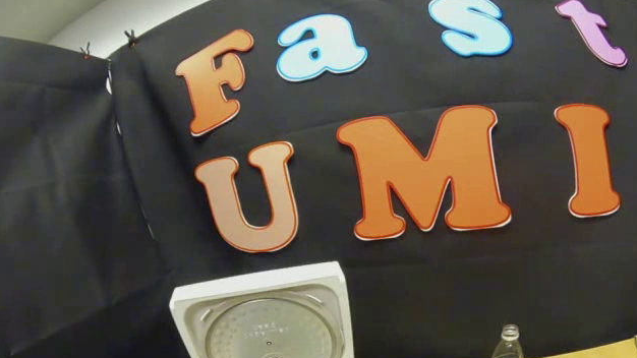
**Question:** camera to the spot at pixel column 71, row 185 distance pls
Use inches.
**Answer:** 29.0 inches

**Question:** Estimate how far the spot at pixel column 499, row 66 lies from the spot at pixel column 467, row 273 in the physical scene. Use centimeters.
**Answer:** 54.7 centimeters

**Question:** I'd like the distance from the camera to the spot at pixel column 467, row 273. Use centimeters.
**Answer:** 64.7 centimeters

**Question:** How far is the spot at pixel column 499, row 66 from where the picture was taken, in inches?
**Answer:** 24.8 inches

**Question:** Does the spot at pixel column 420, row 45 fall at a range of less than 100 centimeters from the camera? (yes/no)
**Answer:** yes

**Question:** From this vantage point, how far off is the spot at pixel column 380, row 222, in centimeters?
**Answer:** 72.5 centimeters

